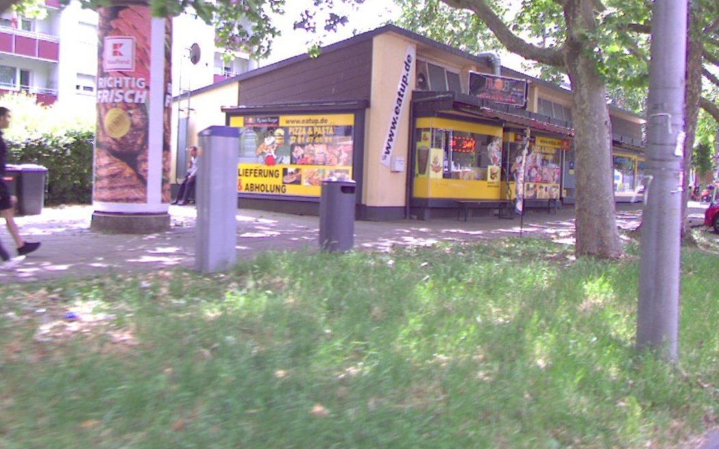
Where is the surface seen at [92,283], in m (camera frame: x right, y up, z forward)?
(-2.57, -0.54, 6.38)

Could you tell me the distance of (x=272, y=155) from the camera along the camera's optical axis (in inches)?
668

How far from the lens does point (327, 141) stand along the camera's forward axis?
16.2 meters

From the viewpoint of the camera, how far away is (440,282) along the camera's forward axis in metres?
7.03

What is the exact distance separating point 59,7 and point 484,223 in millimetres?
11993

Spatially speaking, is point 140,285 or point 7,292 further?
point 140,285

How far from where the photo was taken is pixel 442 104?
631 inches

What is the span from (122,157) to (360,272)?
657 cm

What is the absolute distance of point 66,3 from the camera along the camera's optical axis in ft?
15.3

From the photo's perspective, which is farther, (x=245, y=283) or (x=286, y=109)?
(x=286, y=109)

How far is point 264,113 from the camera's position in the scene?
1706 centimetres

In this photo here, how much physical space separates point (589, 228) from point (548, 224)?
636 cm

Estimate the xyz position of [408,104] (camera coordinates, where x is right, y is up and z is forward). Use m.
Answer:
(1.17, 2.78, 16.35)

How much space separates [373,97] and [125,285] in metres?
10.3

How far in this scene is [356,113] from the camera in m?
15.6

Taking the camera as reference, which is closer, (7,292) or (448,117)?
(7,292)

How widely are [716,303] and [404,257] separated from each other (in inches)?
126

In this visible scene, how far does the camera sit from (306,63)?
16.8 m

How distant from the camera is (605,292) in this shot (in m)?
7.28

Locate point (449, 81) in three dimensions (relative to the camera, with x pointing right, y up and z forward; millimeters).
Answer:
(2424, 3707, 18453)

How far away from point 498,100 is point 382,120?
3777 mm

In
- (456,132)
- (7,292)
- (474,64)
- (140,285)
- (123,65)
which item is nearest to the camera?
(7,292)

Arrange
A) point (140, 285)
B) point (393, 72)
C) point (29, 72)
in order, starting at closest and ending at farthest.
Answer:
point (140, 285), point (393, 72), point (29, 72)
